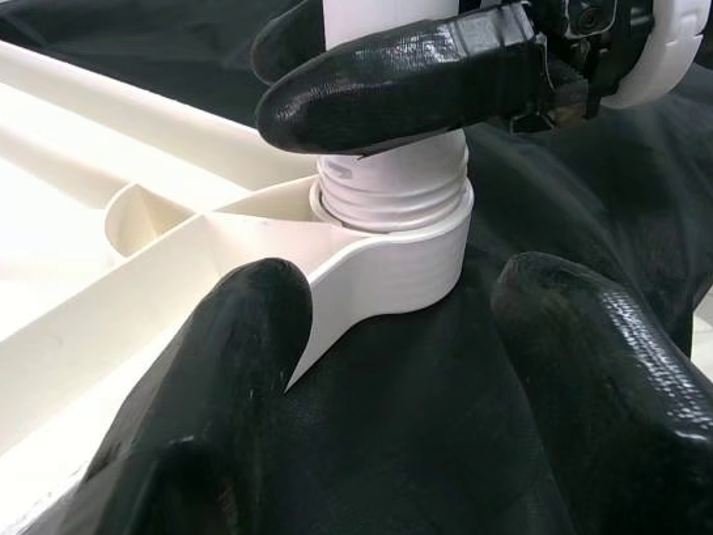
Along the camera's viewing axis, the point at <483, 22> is 114 millimetres out.
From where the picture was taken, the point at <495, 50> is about 112 millimetres away.
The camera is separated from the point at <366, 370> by 166 millimetres.
